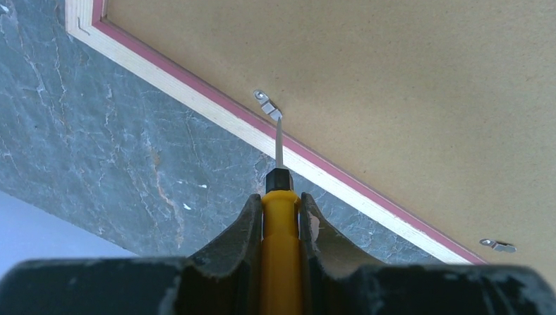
### What distance separates point (x=220, y=259) from point (x=10, y=200)?
[1] 318 millimetres [2] 495 millimetres [3] 769 millimetres
2

### What's the range from the camera to point (x=110, y=55)?
[1] 537 millimetres [2] 186 millimetres [3] 913 millimetres [4] 316 millimetres
2

### Distance of point (x=10, y=200) from the lens?
[1] 420 millimetres [2] 835 millimetres [3] 212 millimetres
1

### What depth does the camera see point (x=212, y=115) at?
[1] 202 millimetres [2] 331 millimetres
1

### Give me the depth of point (x=391, y=220).
[1] 361 millimetres [2] 225 millimetres [3] 140 millimetres
2

### depth of point (x=25, y=13)
[1] 429 millimetres [2] 895 millimetres [3] 206 millimetres
3

### For this image, determine the depth of point (x=220, y=259).
[1] 302 millimetres [2] 148 millimetres [3] 72 millimetres [4] 619 millimetres
3

